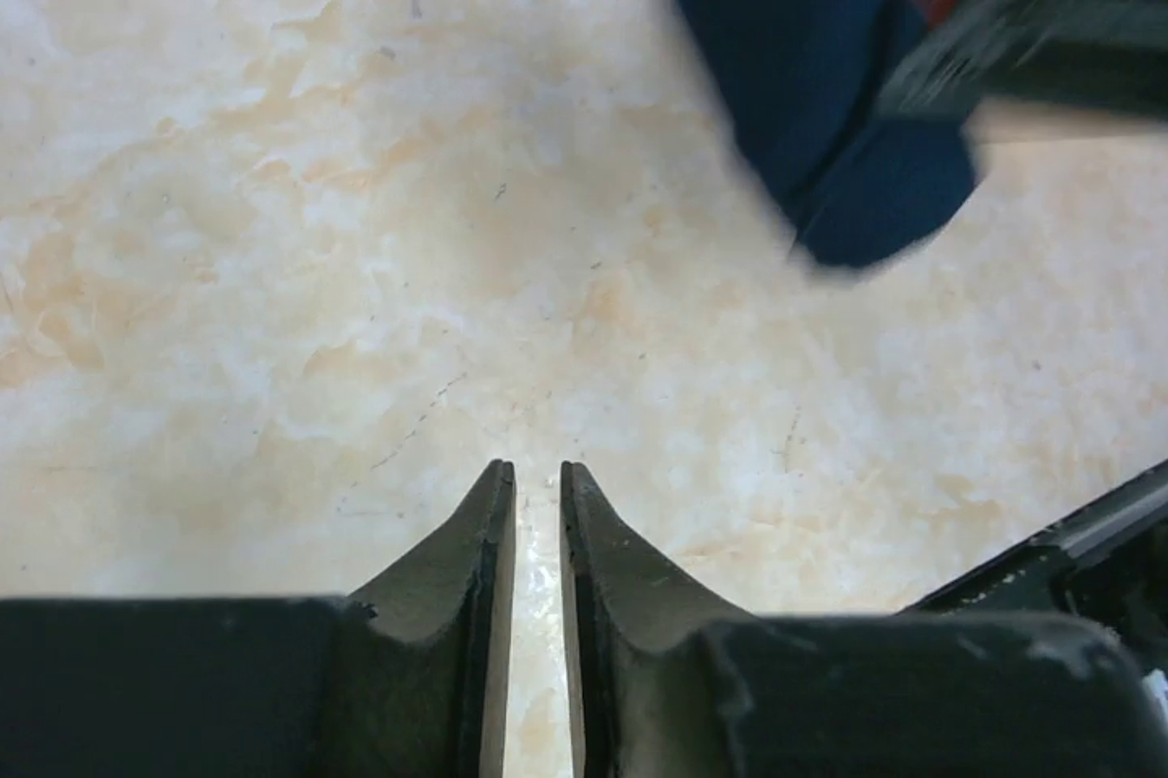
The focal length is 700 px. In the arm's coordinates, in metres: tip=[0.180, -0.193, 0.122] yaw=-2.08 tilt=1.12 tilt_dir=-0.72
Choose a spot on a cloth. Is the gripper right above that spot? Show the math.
Cloth: at (867, 177)
Where the gripper would land: (412, 501)
Error right in the image ≈ 0.092 m
Error up in the image ≈ 0.084 m
Image right, in the arm's axes = (cos(yaw), sin(yaw)) = (cos(-2.08), sin(-2.08)) = (-0.487, -0.873)
Image up, in the arm's axes = (-sin(yaw), cos(yaw)) = (0.873, -0.487)
Move = error right × image right + error up × image up = 0.092 × (-0.487, -0.873) + 0.084 × (0.873, -0.487) = (0.029, -0.121) m
New position = tip + move = (0.180, -0.193) + (0.029, -0.121) = (0.209, -0.314) m
Length of the move = √(0.029² + (-0.121)²) = 0.124 m
Lined up (within 0.02 m)? 0.124 ≥ 0.02, so no
